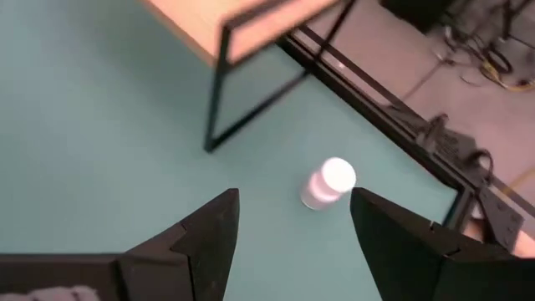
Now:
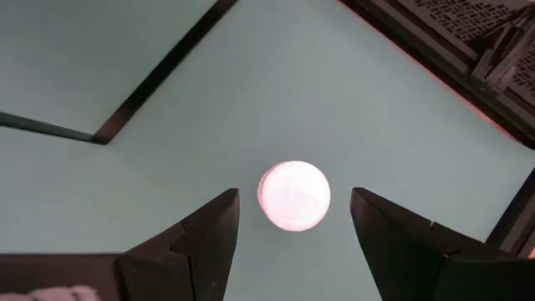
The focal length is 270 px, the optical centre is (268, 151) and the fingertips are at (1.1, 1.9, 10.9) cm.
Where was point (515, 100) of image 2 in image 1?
[438, 160]
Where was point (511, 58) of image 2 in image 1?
[431, 137]
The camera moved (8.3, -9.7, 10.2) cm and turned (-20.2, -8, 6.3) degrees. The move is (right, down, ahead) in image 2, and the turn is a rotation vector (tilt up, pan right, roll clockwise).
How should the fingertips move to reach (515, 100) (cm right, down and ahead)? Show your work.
In image 1: (438, 160)
Lens distortion: small
Without the rotation = (438, 160) rotated by (20.2, 8, -6.3) degrees = (505, 32)
Disparity in y = 32 - 100 = -68 px
Pixels from centre = 32 - 151 = -119 px
Depth = (focal length × move down - pixels from centre × move ahead) / disparity = (270 × (-9.7) - (-119) × 10.2) / (-68) = (-2619 - (-1213.8)) / (-68) = -1405.2 / (-68) = 20.7 cm
Right of the camera ≈ 19.2 cm
Down from the camera ≈ -4.0 cm
From the fingertips = (right, down, depth) - fingertips = (19.2, -4.0, 20.7) - (1.1, 1.9, 10.9) = (18.1, -5.9, 9.8) cm
Between the fingers? no
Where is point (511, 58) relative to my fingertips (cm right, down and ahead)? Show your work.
In image 1: (431, 137)
Lens distortion: small
Without the rotation = (431, 137) rotated by (20.2, 8, -6.3) degrees = (501, 3)
Disparity in y = 3 - 58 = -55 px
Pixels from centre = 3 - 151 = -148 px
Depth = (focal length × move down - pixels from centre × move ahead) / disparity = (270 × (-9.7) - (-148) × 10.2) / (-55) = (-2619 - (-1509.6)) / (-55) = -1109.4 / (-55) = 20.2 cm
Right of the camera ≈ 18.4 cm
Down from the camera ≈ -7.1 cm
From the fingertips = (right, down, depth) - fingertips = (18.4, -7.1, 20.2) - (1.1, 1.9, 10.9) = (17.3, -9.0, 9.3) cm
Between the fingers? no
